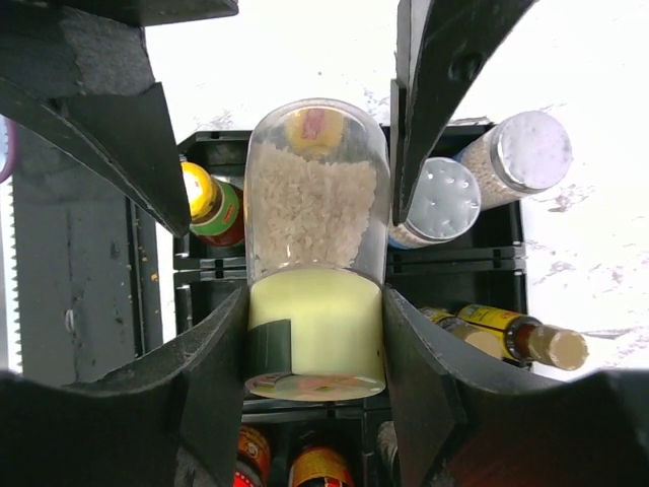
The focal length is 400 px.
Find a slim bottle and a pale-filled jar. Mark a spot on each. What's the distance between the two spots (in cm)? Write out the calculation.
Slim bottle: at (528, 340), depth ≈ 29.1 cm
Pale-filled jar: at (316, 207), depth ≈ 13.6 cm
Difference across the image ≈ 17.6 cm
Depth difference = 29.1 - 13.6 = 15.5 cm
Total distance = √(difference across the image² + depth difference²) = √(17.6² + 15.5²) = 23.5 cm
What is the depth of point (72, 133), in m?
0.11
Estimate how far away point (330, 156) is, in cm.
14.5
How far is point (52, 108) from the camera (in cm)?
10.3
